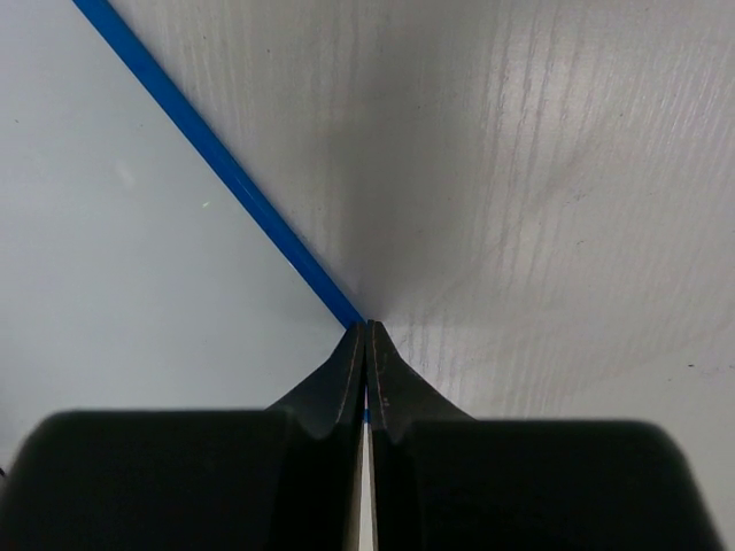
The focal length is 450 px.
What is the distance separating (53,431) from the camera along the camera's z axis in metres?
0.03

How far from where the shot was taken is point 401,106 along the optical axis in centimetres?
11.9

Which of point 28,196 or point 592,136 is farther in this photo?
point 28,196

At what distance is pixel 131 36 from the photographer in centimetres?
11.7

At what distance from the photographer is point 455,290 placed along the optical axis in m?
0.15

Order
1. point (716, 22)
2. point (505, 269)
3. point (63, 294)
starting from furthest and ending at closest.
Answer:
1. point (63, 294)
2. point (505, 269)
3. point (716, 22)

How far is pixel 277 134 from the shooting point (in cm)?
12.7

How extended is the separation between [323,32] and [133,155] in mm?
68

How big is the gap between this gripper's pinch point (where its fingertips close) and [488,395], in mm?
55

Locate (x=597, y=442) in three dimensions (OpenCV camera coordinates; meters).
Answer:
(0.017, 0.012, 0.032)

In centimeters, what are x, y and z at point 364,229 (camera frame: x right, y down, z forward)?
(-0.1, -1.6, 13.8)

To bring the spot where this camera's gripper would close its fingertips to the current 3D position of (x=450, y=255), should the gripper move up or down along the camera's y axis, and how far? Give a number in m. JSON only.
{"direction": "up", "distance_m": 0.026}

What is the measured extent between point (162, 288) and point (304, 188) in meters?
0.07

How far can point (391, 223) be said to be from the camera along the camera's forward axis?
13.6cm

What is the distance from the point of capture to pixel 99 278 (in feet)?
0.52

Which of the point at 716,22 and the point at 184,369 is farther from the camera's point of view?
the point at 184,369

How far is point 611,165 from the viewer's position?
0.12 meters

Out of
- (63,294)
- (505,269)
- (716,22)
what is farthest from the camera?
(63,294)

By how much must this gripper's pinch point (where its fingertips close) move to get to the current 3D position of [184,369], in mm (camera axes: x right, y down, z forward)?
(-71, 17, 26)

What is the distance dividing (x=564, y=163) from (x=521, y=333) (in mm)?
58

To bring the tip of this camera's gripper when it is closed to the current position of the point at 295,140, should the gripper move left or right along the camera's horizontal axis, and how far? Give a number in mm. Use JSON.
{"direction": "left", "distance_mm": 19}

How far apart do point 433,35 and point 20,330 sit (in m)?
0.19

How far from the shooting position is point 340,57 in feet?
0.38

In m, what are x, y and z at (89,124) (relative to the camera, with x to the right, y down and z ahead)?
(-0.083, -0.046, 0.131)

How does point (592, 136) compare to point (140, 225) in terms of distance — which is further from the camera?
point (140, 225)

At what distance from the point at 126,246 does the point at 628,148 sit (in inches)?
6.14

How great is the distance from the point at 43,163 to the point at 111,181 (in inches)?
0.88
